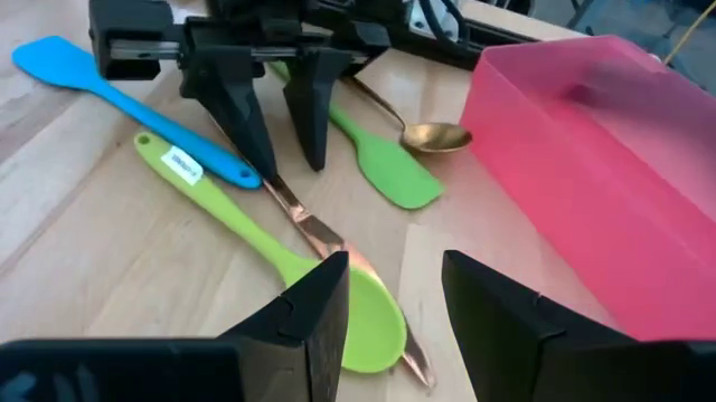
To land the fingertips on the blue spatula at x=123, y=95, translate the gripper 17 centimetres to the left, 4 centimetres up and 16 centimetres forward.
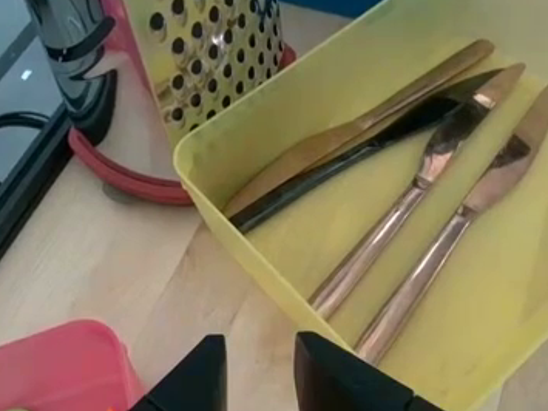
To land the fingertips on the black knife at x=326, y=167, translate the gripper 6 centimetres to the right, 0 centimetres up and 23 centimetres forward.
